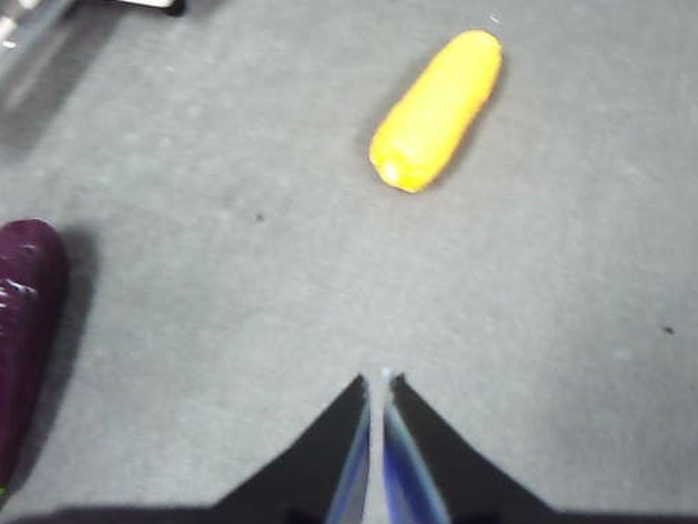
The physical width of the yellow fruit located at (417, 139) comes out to 4.1 cm.
